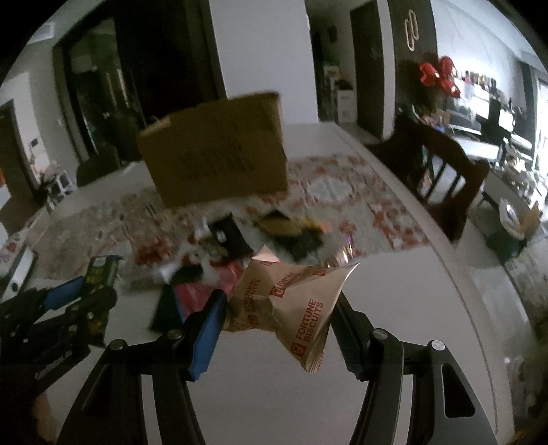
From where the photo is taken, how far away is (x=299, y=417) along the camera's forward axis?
0.118m

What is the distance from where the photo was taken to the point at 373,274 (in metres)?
0.204

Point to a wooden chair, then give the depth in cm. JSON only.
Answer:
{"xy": [442, 175], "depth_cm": 40.8}

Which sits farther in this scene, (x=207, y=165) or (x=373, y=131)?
(x=373, y=131)

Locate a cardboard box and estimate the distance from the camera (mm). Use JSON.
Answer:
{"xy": [219, 151], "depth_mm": 281}

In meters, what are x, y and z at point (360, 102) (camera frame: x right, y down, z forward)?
(1.283, -2.070, 2.612)

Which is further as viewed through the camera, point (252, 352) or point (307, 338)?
point (252, 352)

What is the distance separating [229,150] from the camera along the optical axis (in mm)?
281

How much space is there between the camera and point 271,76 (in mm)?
1073

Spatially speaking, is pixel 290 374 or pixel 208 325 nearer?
pixel 208 325

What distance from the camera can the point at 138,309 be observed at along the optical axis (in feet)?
0.661

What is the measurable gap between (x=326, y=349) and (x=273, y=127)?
26.7cm

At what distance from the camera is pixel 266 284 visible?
0.108 m

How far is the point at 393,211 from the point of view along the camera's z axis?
27.2 centimetres

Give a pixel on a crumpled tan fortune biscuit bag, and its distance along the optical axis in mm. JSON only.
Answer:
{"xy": [291, 301], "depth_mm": 99}

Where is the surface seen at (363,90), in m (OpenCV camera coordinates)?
(1.278, -2.161, 2.403)

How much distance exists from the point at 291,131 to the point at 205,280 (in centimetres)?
53.0

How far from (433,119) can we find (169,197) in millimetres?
2630

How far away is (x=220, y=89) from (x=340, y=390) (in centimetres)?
150.8

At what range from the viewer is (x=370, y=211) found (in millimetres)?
276
